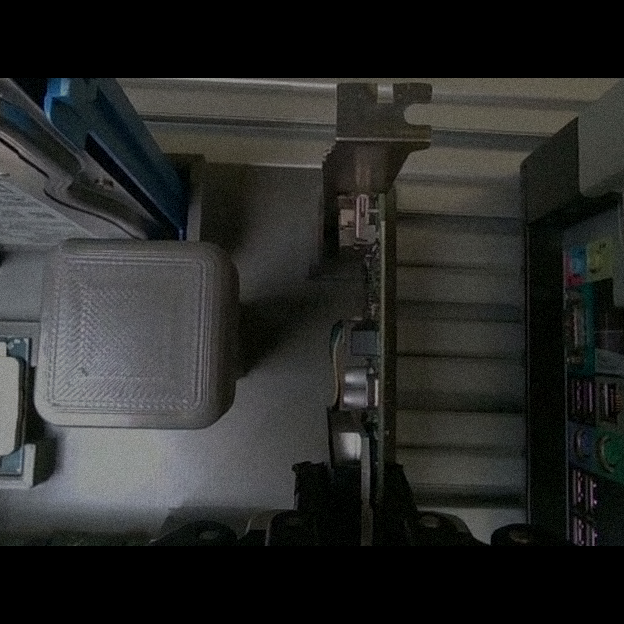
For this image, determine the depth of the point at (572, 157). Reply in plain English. Close to 173 mm.
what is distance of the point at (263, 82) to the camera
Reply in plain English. 225 mm, roughly.
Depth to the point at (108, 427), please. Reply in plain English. That's 73 mm.
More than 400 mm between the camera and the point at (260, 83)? no
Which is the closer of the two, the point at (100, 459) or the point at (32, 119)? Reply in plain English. The point at (32, 119).
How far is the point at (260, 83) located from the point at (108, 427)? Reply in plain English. That's roughly 195 mm.
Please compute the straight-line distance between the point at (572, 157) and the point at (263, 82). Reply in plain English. I'd say 136 mm.
